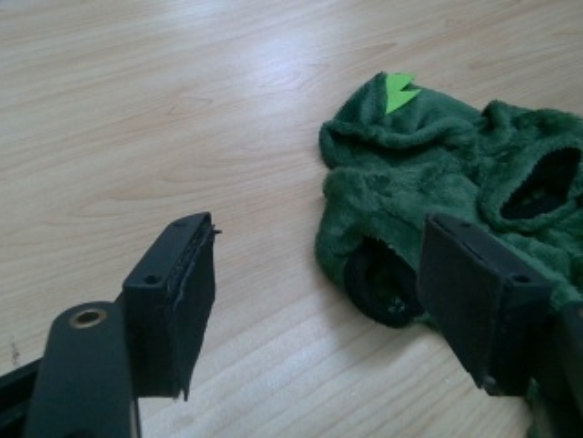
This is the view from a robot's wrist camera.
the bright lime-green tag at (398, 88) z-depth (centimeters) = 27
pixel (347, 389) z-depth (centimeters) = 17
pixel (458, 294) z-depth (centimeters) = 8
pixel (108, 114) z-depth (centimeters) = 25
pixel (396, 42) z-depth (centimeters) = 34
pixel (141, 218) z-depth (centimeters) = 21
